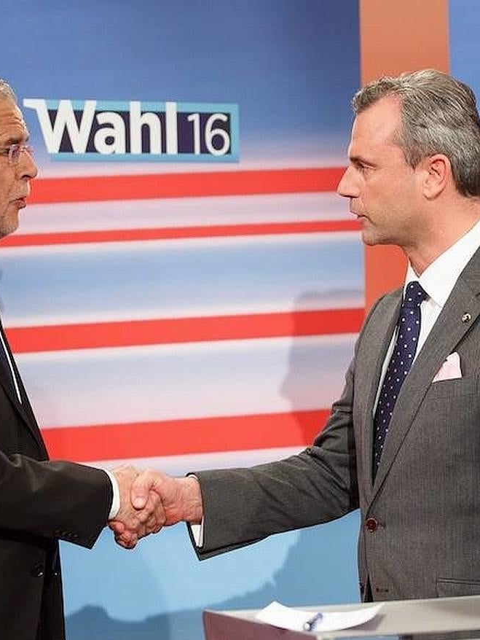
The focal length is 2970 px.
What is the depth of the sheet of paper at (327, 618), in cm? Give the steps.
Endpoints: (254, 615), (374, 619)
True size ≈ 14.0 cm
Apparent size = √((374 − 254)² + (619 − 615)²) = 120 px
Depth = focal length × true size ÷ apparent size = 2970 × 14.0 ÷ 120 = 346.5 cm
